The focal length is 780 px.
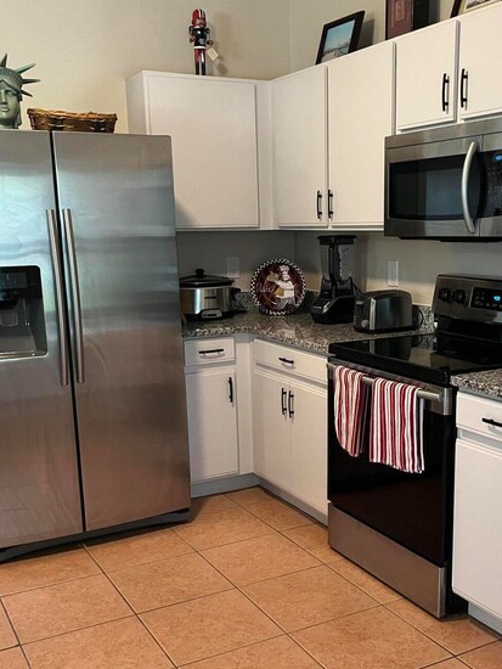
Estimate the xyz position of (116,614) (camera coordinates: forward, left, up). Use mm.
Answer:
(2864, 503, -1045)

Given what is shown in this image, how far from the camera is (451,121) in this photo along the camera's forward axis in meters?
2.96

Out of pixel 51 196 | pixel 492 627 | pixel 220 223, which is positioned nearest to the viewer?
pixel 492 627

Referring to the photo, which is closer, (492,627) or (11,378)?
(492,627)

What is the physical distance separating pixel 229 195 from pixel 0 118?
1.22 metres

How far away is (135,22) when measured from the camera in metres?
4.22

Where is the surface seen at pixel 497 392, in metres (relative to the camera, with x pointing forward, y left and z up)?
(2.35, -0.76, -0.18)

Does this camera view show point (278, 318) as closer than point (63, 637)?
No

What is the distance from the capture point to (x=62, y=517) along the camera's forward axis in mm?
3442

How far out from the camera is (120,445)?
11.6 feet

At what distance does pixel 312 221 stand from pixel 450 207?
3.48ft

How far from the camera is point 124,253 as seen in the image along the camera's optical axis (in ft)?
11.2

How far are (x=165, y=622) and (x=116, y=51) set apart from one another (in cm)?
289

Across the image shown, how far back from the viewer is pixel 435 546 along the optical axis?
265 centimetres

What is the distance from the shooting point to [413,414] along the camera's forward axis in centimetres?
265

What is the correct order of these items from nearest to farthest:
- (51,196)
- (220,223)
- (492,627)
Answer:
1. (492,627)
2. (51,196)
3. (220,223)

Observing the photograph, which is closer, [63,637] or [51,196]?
[63,637]

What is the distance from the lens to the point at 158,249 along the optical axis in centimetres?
348

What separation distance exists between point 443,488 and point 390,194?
1312 mm

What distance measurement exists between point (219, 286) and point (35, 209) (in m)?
1.08

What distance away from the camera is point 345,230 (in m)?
3.71

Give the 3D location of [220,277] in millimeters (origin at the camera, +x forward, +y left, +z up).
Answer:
(4149, 158, 295)

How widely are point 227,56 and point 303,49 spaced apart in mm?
438
